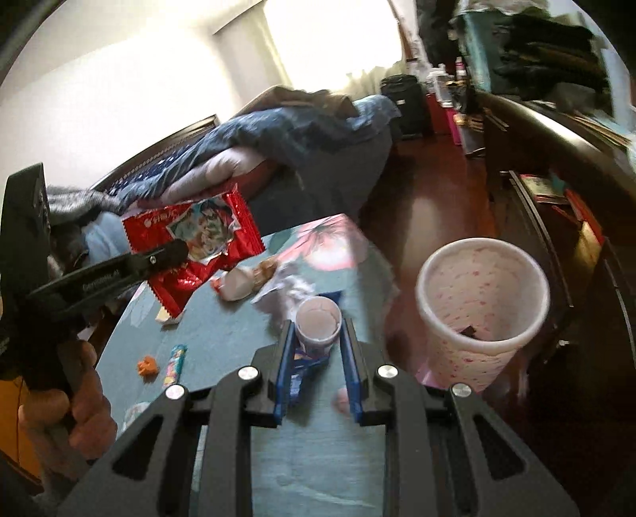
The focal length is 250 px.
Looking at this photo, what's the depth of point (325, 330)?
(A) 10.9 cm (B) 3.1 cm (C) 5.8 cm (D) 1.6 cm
(A)
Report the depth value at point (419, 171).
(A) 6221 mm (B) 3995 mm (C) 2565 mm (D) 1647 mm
(D)
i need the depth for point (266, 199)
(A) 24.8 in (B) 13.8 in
(A)
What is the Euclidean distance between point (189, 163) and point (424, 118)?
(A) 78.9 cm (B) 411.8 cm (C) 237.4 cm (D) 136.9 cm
(C)
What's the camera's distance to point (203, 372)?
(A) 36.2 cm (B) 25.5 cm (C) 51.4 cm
(B)
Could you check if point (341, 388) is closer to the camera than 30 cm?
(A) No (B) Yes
(B)
